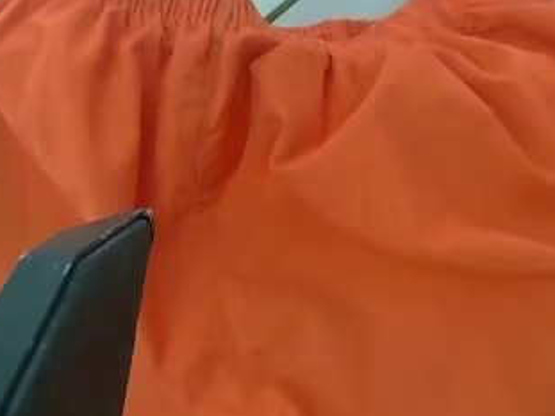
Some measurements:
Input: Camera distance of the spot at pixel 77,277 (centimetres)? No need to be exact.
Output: 8 centimetres
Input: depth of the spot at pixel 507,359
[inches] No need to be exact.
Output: 9 inches
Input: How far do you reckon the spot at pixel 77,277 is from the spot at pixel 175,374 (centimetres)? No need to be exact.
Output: 21 centimetres
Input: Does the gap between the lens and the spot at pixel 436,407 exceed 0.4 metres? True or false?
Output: false
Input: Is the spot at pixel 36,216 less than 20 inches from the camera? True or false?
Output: true
